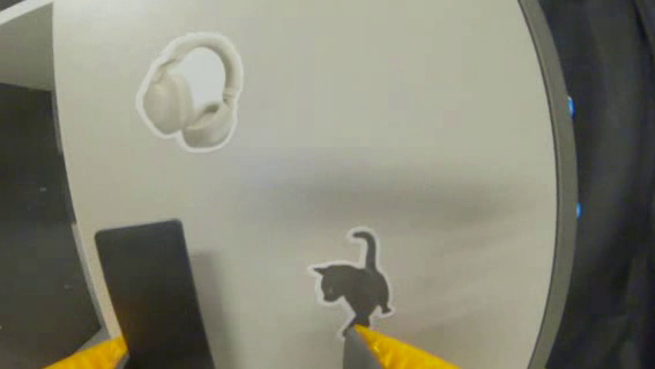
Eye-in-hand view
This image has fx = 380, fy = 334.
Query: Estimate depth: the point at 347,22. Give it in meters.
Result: 0.157 m.
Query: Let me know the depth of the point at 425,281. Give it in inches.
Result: 7.0 in.
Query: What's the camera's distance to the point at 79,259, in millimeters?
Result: 473 mm.
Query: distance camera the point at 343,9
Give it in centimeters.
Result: 15.6 cm.
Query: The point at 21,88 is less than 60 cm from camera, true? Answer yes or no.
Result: Yes.
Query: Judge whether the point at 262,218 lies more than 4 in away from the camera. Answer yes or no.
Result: Yes.
